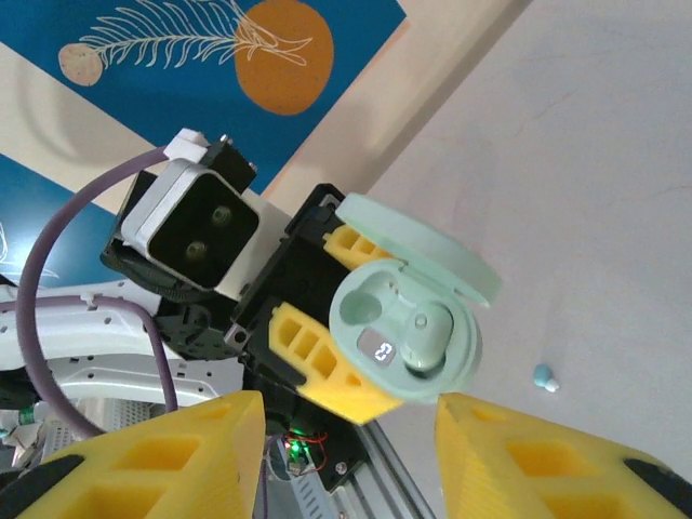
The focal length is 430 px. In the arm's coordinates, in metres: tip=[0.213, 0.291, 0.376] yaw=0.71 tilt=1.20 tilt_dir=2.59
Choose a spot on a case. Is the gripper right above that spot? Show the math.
Case: pixel (406, 325)
Spot straight below the gripper: below the image
Gap right in the image ≈ -0.005 m
Gap up in the image ≈ 0.039 m
Image right, in the arm's axes = (cos(yaw), sin(yaw)) = (cos(0.71), sin(0.71)) = (0.758, 0.652)
Image up, in the arm's axes = (-sin(yaw), cos(yaw)) = (-0.652, 0.758)
Move = gap right × image right + gap up × image up = -0.005 × (0.758, 0.652) + 0.039 × (-0.652, 0.758) = (-0.029, 0.026) m
Goal = tip + move = (0.213, 0.291) + (-0.029, 0.026) = (0.184, 0.317) m
Length of the move = √((-0.029)² + 0.026²) = 0.039 m
Lined up (within 0.02 m)? 0.039 ≥ 0.02, so no
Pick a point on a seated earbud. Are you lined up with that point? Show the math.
Seated earbud: pixel (431, 334)
Spot straight below the gripper: below the image
Gap right in the image ≈ 0.005 m
Gap up in the image ≈ 0.032 m
Image right, in the arm's axes = (cos(yaw), sin(yaw)) = (cos(0.71), sin(0.71)) = (0.758, 0.652)
Image up, in the arm's axes = (-sin(yaw), cos(yaw)) = (-0.652, 0.758)
Move = gap right × image right + gap up × image up = 0.005 × (0.758, 0.652) + 0.032 × (-0.652, 0.758) = (-0.017, 0.028) m
Goal = tip + move = (0.213, 0.291) + (-0.017, 0.028) = (0.196, 0.319) m
Length of the move = √((-0.017)² + 0.028²) = 0.033 m
Lined up (within 0.02 m)? 0.033 ≥ 0.02, so no
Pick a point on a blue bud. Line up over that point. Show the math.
Blue bud: pixel (543, 376)
Spot straight below the gripper: below the image
Gap right in the image ≈ -0.040 m
Gap up in the image ≈ 0.123 m
Image right, in the arm's axes = (cos(yaw), sin(yaw)) = (cos(0.71), sin(0.71)) = (0.758, 0.652)
Image up, in the arm's axes = (-sin(yaw), cos(yaw)) = (-0.652, 0.758)
Move = gap right × image right + gap up × image up = -0.040 × (0.758, 0.652) + 0.123 × (-0.652, 0.758) = (-0.111, 0.067) m
Goal = tip + move = (0.213, 0.291) + (-0.111, 0.067) = (0.102, 0.358) m
Length of the move = √((-0.111)² + 0.067²) = 0.130 m
Lined up already (within 0.02 m)? 0.130 ≥ 0.02, so no
